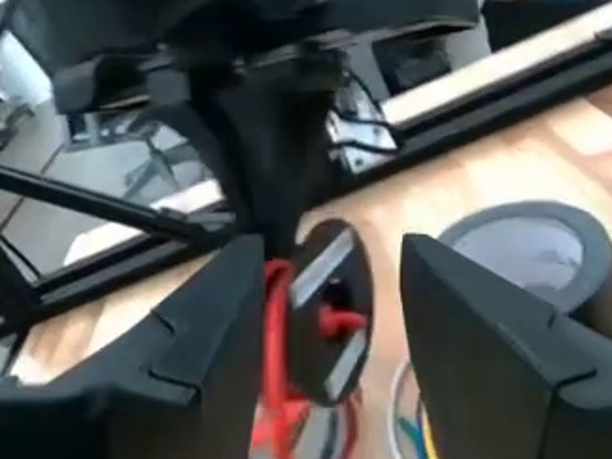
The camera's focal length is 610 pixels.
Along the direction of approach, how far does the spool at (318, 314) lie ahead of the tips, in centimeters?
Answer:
Looks like 7.8 centimeters.
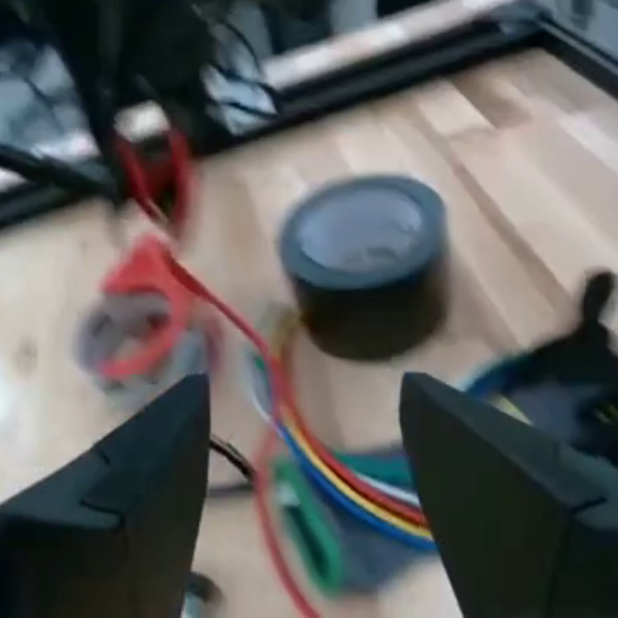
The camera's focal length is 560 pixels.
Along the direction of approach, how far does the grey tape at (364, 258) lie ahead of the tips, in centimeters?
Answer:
Looks like 22.0 centimeters.
